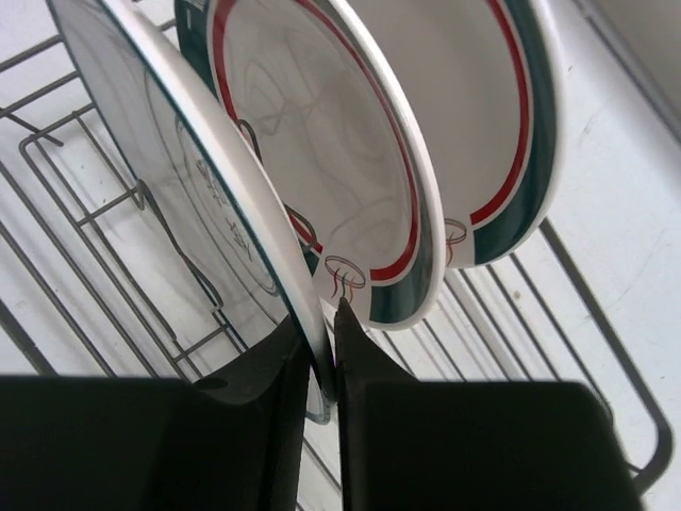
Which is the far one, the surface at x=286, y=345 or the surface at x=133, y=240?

the surface at x=133, y=240

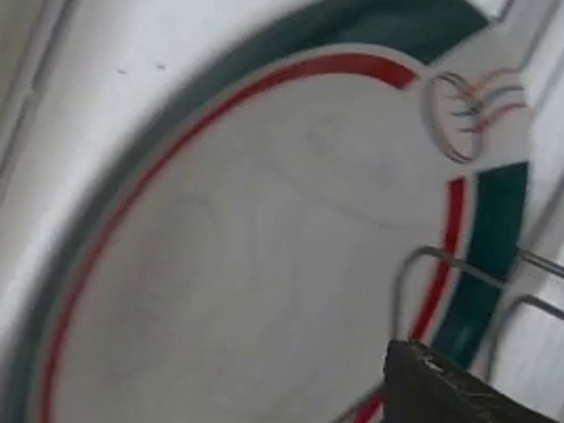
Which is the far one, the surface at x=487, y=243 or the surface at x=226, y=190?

the surface at x=487, y=243

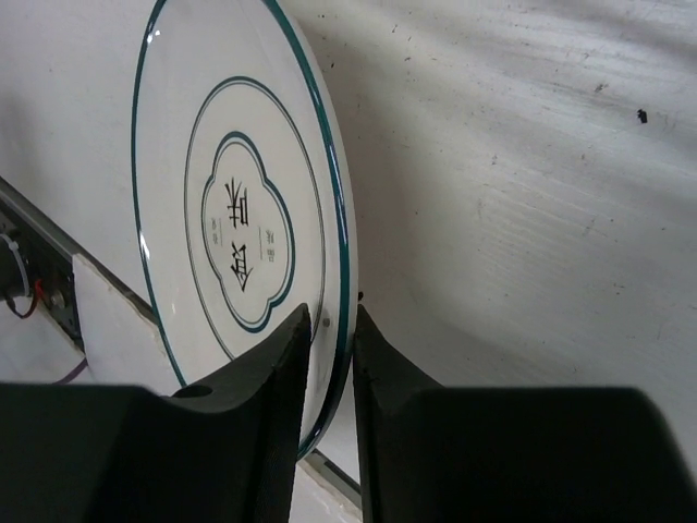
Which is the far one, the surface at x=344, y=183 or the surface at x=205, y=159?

the surface at x=205, y=159

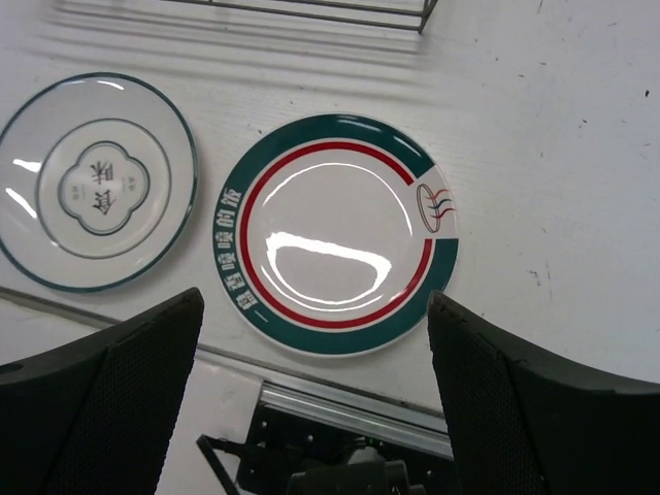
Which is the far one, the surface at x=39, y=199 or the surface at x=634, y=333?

the surface at x=39, y=199

